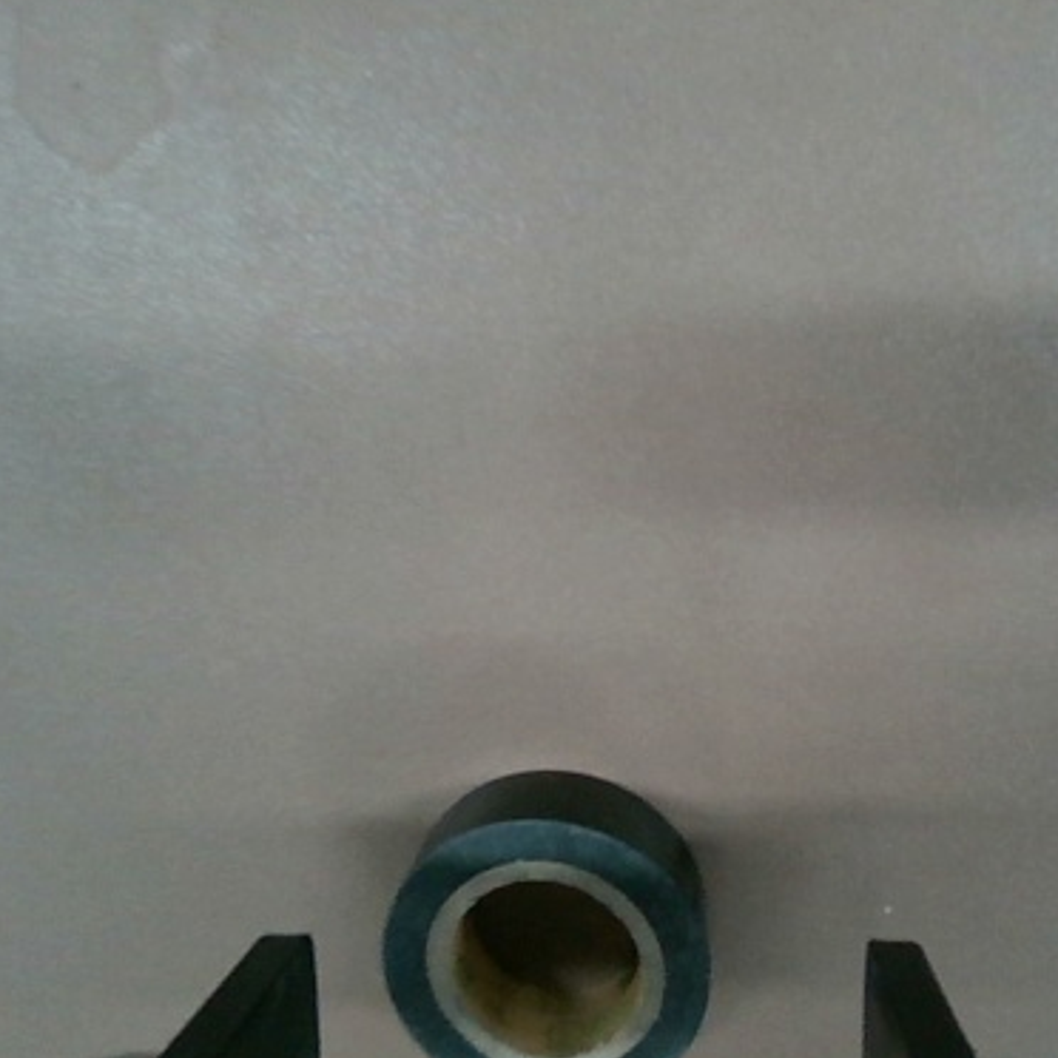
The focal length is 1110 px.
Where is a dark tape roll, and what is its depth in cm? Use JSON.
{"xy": [544, 937], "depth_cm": 19.0}
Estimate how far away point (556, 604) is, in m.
0.175
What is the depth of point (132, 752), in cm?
18.5
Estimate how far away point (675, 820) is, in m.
0.185
